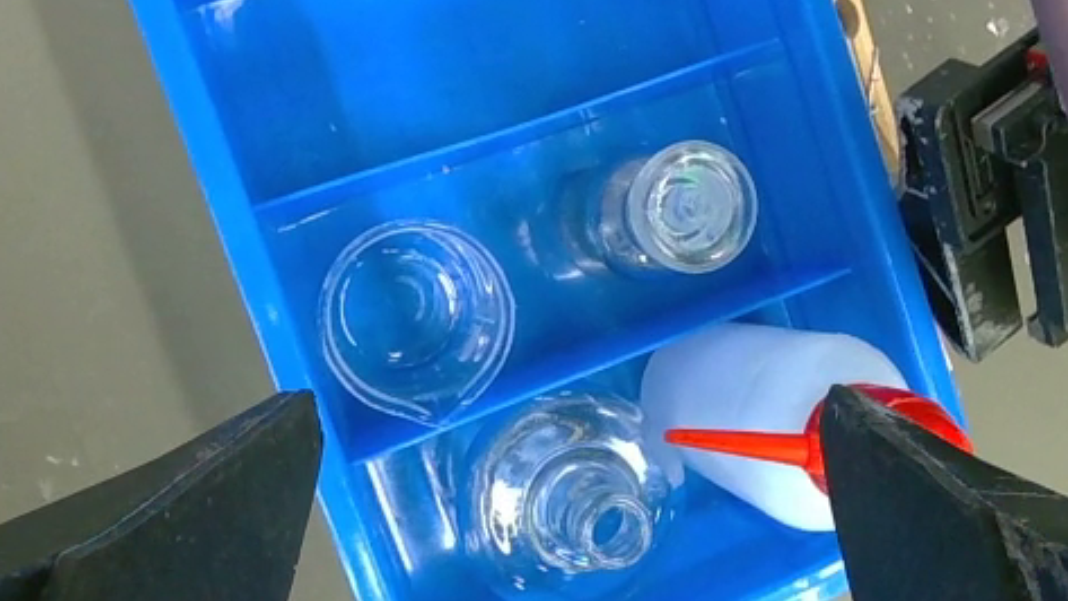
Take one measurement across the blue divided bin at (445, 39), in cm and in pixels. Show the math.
Real size ~ 20.0 cm
Edge pixels: (235, 269), (841, 39)
Apparent size = sqrt((841 - 235)**2 + (269 - 39)**2) = 648 px
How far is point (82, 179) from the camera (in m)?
0.31
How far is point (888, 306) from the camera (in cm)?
28.7
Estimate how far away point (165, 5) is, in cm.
23.5
